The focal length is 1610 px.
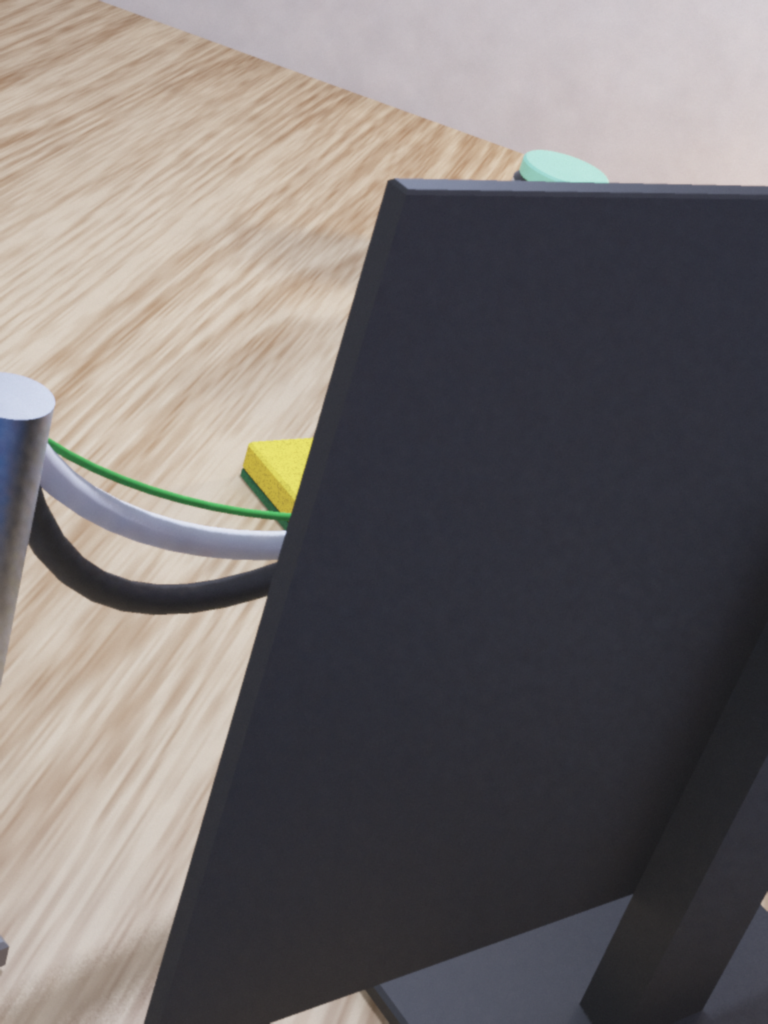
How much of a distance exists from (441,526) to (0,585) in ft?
0.56

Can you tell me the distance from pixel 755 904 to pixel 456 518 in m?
0.31

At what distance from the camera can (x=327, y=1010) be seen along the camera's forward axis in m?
0.68

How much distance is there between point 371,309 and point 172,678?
47.2cm

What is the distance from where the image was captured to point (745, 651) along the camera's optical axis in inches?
23.76

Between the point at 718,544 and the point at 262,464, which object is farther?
the point at 262,464

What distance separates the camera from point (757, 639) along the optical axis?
60.3 cm

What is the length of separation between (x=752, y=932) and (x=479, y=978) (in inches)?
6.08

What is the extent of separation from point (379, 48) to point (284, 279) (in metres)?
0.55

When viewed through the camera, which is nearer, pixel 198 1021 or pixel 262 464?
pixel 198 1021

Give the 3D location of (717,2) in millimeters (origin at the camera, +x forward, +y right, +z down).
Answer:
(1626, 337, -515)

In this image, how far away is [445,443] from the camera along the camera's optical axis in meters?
0.44

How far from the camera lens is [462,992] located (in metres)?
0.69

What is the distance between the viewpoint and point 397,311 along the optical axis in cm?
39.6

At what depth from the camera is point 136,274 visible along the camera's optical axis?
122.6 centimetres

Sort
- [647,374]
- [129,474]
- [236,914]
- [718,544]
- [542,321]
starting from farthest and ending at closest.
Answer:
[129,474] → [718,544] → [236,914] → [647,374] → [542,321]

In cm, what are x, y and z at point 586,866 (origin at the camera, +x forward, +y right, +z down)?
(63.3, 8.0, 14.0)

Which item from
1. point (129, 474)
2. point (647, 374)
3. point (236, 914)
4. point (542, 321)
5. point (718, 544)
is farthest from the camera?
point (129, 474)

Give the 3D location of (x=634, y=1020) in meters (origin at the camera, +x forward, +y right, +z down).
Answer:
(0.682, 0.106, 0.216)

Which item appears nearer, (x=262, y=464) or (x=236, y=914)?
(x=236, y=914)

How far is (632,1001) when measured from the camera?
0.68 metres

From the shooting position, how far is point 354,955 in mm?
570

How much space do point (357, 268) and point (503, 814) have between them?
845 millimetres
